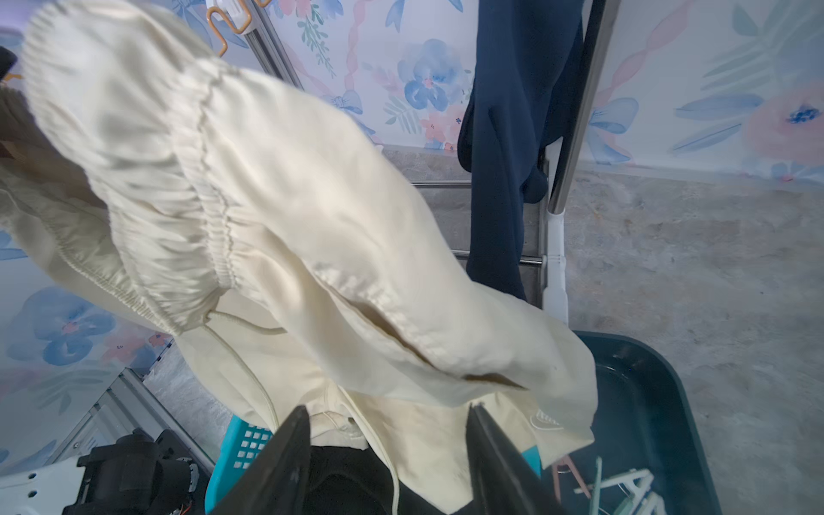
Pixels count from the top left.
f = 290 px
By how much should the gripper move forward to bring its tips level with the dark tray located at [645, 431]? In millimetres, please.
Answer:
155 millimetres
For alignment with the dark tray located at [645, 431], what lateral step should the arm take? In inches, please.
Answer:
right by 11.4 inches
